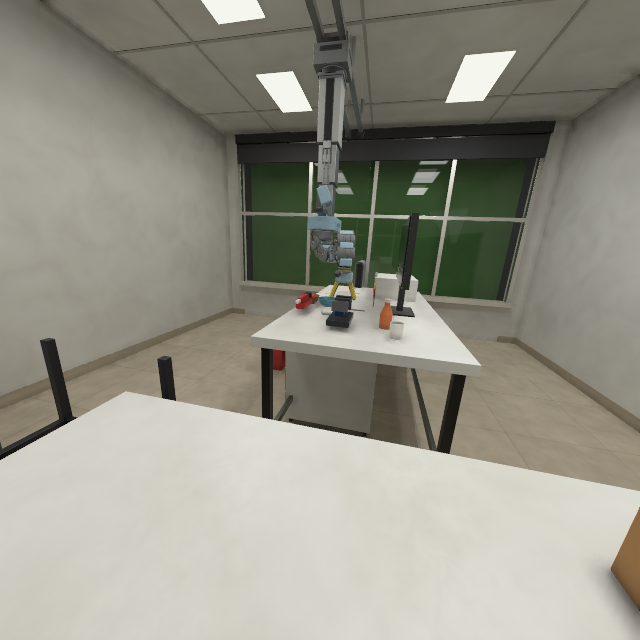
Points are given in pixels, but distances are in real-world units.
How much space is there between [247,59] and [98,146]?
1.474 m

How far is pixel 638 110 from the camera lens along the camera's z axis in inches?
86.02

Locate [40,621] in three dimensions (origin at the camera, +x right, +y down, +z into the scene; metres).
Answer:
(-0.304, 0.328, 0.287)

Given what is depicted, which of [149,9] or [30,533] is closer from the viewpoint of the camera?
[30,533]

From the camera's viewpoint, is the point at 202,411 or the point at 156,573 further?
the point at 202,411

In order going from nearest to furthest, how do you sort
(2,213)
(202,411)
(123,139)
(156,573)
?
(156,573)
(202,411)
(2,213)
(123,139)

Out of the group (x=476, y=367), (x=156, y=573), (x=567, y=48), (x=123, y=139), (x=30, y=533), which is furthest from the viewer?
(x=123, y=139)

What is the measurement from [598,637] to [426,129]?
4119mm

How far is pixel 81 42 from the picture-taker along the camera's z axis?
80.81 inches

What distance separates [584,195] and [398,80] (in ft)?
7.195

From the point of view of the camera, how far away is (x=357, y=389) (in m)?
1.636

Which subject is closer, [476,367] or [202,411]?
[202,411]

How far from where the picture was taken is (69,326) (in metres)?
2.177

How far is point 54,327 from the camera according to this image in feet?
6.810

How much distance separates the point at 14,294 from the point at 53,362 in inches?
63.31

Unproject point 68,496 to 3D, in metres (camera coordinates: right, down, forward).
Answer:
(-0.405, 0.285, 0.426)

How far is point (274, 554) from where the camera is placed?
360 millimetres

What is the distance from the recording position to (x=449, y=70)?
228.7 cm

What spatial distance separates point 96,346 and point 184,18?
2.671 metres

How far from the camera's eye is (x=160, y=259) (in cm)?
300.0

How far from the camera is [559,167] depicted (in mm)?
3122

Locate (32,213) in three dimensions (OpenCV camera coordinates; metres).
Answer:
(-2.039, -0.755, 1.875)

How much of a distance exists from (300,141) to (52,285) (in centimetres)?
322.4
